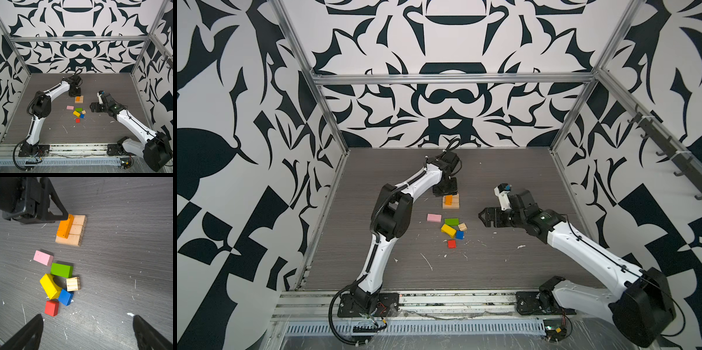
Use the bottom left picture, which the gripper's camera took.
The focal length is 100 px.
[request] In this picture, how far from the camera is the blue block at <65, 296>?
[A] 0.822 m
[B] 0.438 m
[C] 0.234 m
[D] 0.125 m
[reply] C
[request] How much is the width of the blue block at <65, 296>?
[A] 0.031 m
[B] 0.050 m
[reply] A
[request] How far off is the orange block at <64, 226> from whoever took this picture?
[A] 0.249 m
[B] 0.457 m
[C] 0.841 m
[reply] A
